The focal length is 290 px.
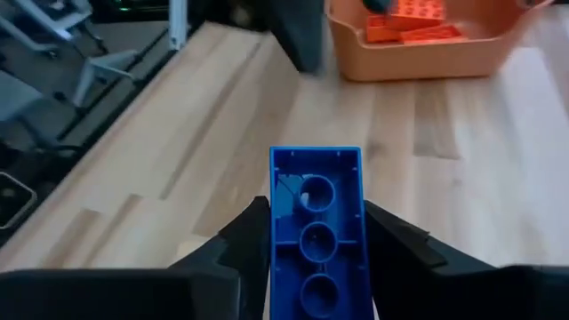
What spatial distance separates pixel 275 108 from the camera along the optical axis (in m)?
0.34

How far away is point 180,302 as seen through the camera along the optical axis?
0.127 feet

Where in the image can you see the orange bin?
(427,36)

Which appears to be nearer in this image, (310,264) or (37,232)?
(310,264)

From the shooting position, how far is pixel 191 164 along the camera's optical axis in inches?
12.09

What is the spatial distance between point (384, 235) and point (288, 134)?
0.774ft

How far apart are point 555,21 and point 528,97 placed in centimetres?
16.2

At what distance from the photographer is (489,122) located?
27.7 centimetres

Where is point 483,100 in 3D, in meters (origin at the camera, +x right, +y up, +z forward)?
(0.198, 0.065, 0.297)

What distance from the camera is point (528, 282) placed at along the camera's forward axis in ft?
0.13

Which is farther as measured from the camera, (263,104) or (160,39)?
(160,39)

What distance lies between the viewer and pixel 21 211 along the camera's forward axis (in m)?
0.28

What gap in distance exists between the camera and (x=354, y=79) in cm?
34.3

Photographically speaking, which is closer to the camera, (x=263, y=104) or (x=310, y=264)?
(x=310, y=264)

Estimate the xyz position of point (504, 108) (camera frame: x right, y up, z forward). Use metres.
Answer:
(0.211, 0.054, 0.285)

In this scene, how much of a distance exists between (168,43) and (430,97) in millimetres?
420

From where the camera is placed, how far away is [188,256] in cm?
6.5

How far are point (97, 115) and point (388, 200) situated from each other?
196.3cm
